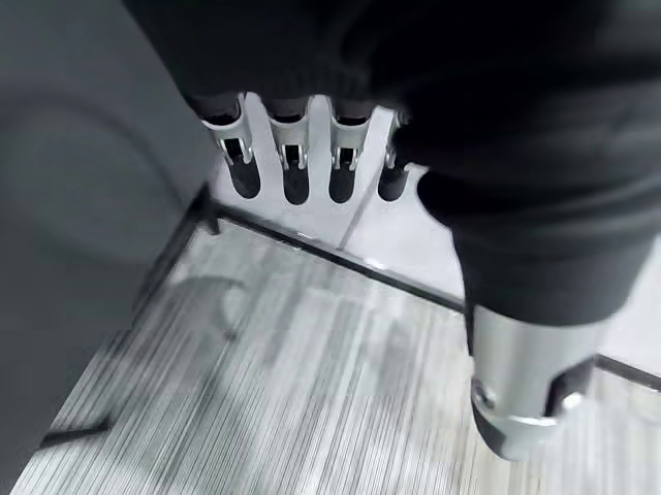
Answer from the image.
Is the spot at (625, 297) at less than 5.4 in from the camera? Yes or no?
Yes
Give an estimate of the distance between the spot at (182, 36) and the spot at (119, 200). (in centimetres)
About 14.6 cm
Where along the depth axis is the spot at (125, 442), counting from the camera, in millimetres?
About 515 mm
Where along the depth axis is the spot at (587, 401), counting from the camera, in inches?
About 24.5 in
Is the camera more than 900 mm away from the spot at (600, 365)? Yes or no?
No
